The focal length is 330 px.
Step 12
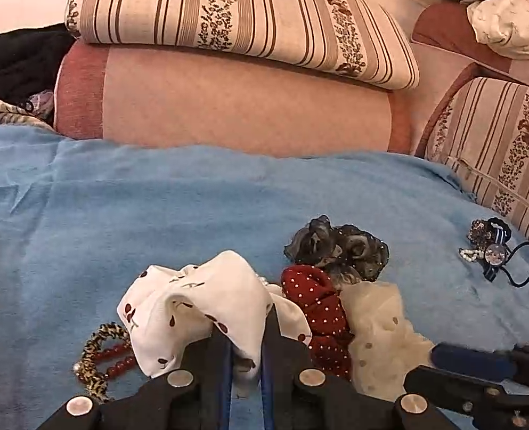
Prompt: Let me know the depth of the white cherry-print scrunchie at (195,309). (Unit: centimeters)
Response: 9.1

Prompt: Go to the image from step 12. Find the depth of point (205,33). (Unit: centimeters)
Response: 48.3

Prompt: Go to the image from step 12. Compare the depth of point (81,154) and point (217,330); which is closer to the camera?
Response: point (217,330)

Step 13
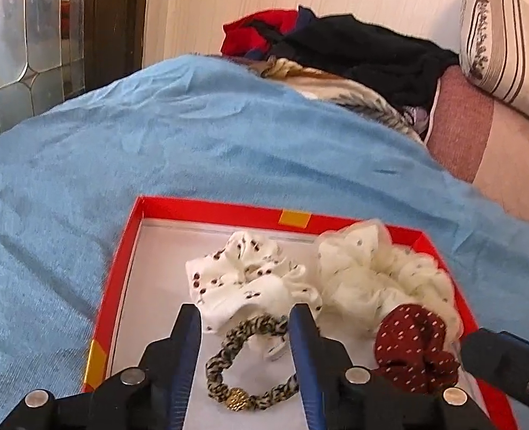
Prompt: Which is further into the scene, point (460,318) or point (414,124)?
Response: point (414,124)

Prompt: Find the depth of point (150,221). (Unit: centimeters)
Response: 25.0

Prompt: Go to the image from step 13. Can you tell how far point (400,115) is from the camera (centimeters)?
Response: 56.0

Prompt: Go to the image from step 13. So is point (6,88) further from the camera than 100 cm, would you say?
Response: No.

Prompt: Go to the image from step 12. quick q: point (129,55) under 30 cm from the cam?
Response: No.

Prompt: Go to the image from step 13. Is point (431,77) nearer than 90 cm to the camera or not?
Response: Yes.

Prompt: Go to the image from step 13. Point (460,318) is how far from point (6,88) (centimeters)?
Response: 91.7

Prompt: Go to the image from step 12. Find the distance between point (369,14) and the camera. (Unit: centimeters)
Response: 66.0

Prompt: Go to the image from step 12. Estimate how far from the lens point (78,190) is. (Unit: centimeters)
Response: 33.3

